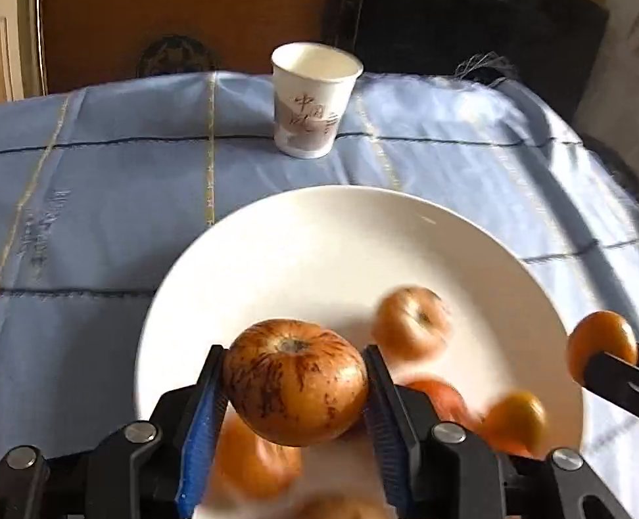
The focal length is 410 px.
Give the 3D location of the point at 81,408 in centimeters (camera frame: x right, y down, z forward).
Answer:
(-12.6, 8.1, 17.9)

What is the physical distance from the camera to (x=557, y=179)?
15.27 inches

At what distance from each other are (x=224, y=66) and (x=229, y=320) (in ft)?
3.346

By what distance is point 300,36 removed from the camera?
101.6cm

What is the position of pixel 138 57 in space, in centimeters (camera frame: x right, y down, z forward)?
(-48.9, -55.7, 92.9)

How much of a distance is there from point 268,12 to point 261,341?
1090 millimetres

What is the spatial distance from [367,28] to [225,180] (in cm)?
89.7

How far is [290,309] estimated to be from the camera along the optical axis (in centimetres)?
23.8

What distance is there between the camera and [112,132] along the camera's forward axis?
325mm

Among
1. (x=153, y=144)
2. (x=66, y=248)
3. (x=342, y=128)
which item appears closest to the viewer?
(x=66, y=248)

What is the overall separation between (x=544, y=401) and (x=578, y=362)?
0.254 feet

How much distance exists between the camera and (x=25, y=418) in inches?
6.54

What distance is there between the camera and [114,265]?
24.0cm

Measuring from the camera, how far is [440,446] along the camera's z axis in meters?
0.076

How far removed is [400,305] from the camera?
21.3cm

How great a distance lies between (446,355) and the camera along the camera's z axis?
23.9 centimetres

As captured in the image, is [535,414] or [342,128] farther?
[342,128]

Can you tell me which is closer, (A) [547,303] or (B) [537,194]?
(A) [547,303]

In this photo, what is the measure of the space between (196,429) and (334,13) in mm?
1158

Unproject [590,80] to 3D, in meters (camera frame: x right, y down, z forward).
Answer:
(1.052, -0.677, 1.181)

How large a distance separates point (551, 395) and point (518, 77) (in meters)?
1.283

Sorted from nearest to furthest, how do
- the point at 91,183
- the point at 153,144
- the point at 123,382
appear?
the point at 123,382 → the point at 91,183 → the point at 153,144

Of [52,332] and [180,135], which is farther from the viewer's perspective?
[180,135]
